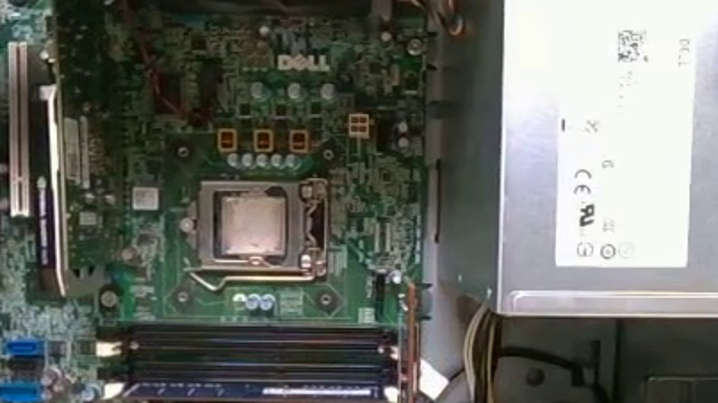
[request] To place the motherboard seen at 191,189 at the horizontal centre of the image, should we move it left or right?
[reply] right
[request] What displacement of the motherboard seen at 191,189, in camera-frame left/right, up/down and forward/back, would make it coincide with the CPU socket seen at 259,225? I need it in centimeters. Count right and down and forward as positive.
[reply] (3.6, 1.9, -0.5)
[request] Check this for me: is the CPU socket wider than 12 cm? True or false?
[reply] false
